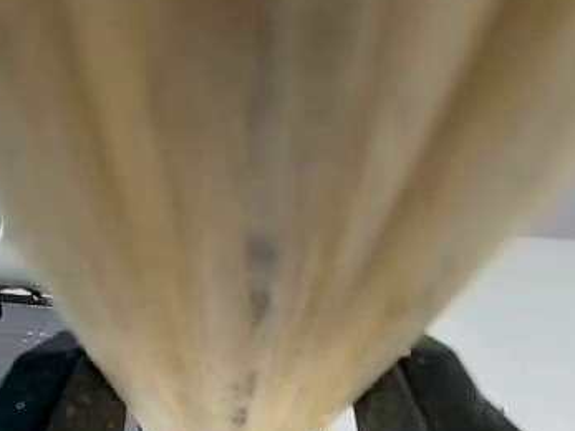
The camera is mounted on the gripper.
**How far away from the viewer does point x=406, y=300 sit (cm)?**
5.9 centimeters

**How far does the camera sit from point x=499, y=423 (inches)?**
2.4 inches

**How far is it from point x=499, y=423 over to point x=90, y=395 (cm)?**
5.6 centimeters

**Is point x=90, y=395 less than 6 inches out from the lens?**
Yes

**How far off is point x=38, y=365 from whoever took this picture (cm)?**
6.7 centimeters

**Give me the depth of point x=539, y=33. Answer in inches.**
1.7 inches

